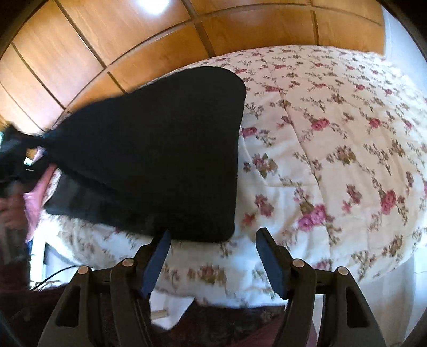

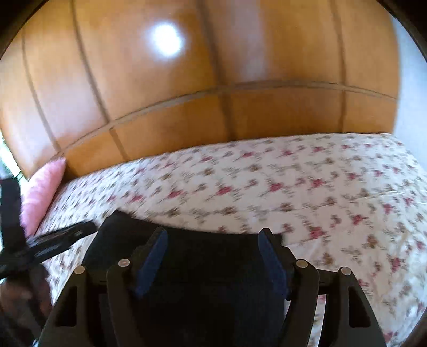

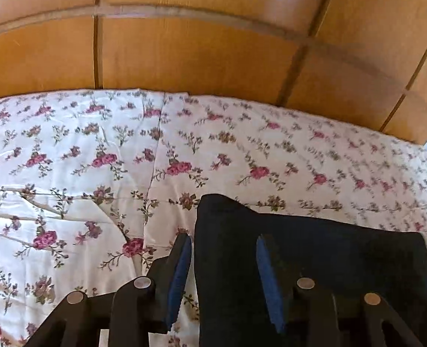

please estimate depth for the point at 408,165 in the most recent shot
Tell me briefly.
Depth: 45.2 centimeters.
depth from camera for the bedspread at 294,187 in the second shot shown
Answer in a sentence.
I'd say 29.4 centimeters.
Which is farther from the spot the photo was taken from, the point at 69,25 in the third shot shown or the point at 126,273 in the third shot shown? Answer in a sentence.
The farther one is the point at 69,25 in the third shot shown.
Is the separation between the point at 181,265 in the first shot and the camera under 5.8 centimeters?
no
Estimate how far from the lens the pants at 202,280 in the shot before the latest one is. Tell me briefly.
Looks like 19.5 centimeters.
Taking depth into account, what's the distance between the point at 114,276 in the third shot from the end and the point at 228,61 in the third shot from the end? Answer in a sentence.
It comes to 48.4 centimeters.
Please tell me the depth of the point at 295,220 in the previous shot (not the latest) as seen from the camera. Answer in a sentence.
It's roughly 24.1 centimeters from the lens.
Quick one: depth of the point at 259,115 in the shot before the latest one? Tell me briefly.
About 41.8 centimeters.
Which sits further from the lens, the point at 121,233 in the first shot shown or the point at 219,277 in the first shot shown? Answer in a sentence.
The farther one is the point at 121,233 in the first shot shown.
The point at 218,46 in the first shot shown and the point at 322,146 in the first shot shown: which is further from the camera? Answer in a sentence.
I'd go with the point at 218,46 in the first shot shown.
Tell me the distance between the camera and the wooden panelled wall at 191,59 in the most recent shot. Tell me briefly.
Close to 38.1 centimeters.
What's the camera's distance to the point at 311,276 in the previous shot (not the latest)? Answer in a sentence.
It's roughly 6.1 centimeters from the lens.
